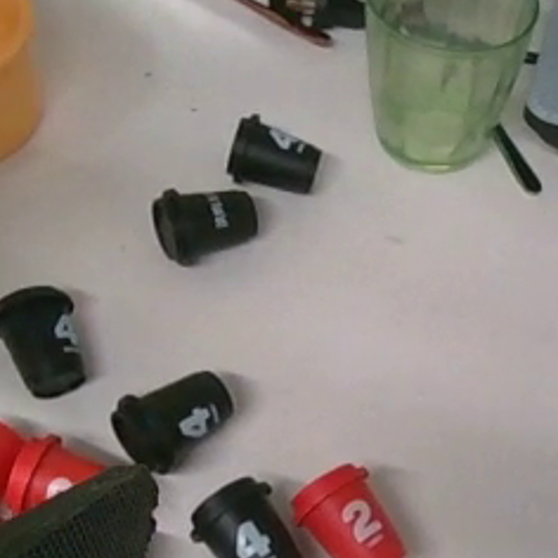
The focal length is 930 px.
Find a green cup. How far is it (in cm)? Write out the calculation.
Position in the image: (452, 10)
Edges: (370, 56), (523, 56)
Size in the image = 523 - 370 = 153 px
True size ~ 7.3 cm
Depth = focal length * true size / size in the image = 930 * 7.3 / 153 = 44.4 cm
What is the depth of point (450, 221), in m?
0.477
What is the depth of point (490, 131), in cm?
48.3
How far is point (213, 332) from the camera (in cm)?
43.0
